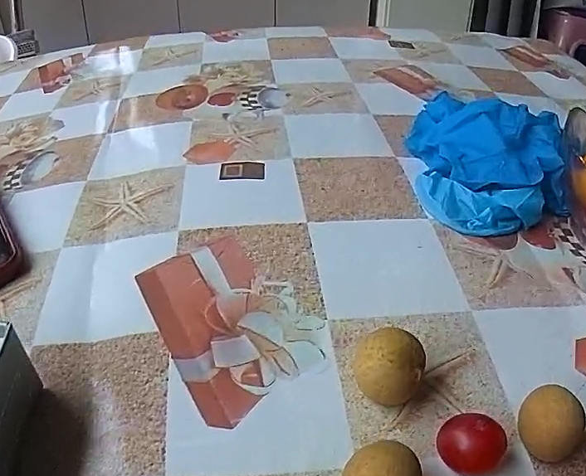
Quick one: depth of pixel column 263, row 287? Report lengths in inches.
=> 8.7in
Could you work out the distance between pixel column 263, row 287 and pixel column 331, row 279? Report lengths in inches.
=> 1.2in
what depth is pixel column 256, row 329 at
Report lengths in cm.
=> 20.1cm
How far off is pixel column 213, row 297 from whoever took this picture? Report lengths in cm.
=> 21.5cm
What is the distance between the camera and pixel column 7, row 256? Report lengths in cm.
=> 23.0cm
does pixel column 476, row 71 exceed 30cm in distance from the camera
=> Yes
